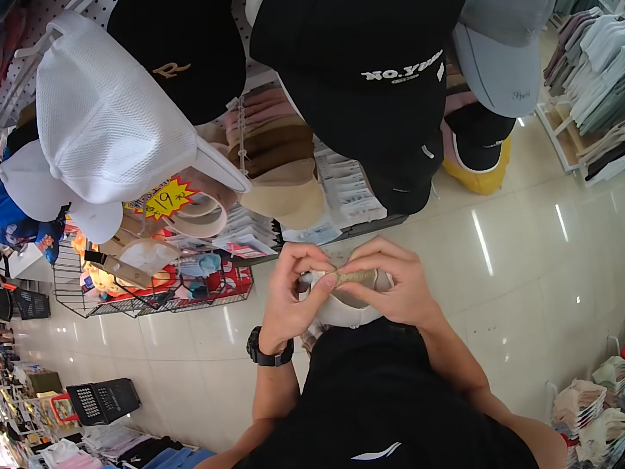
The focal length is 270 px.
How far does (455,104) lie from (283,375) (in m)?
0.585

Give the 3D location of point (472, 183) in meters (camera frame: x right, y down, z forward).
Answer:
(0.875, -0.276, 1.236)

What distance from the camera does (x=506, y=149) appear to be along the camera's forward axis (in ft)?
3.376

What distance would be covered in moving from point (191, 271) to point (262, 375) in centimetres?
63.6

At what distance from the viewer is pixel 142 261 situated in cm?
58.9

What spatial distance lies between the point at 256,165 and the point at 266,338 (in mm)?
279

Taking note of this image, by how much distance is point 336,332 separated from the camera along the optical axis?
0.592 metres

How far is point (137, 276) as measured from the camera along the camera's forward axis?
0.571m

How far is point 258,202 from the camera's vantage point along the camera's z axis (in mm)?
483

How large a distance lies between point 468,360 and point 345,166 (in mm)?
622

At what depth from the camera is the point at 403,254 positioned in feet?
1.041

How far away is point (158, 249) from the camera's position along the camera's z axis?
1.991ft

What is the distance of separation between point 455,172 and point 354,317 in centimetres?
116.2

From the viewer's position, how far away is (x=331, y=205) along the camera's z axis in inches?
35.81

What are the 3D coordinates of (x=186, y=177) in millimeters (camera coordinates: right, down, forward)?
(-247, -110, 469)

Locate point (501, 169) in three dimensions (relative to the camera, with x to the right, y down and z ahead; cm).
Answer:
(105.1, -35.4, 116.1)

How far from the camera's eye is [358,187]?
0.767 metres

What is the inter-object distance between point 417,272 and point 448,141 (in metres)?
0.370
